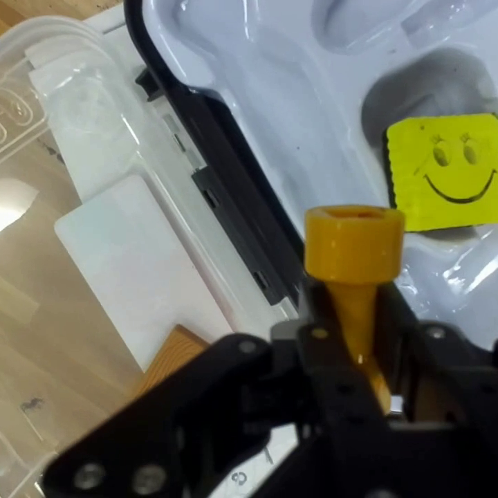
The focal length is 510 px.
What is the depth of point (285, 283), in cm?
25.7
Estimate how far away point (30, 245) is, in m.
0.325
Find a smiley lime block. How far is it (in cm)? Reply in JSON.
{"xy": [444, 149], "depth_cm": 22.7}
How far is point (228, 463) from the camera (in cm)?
11.5
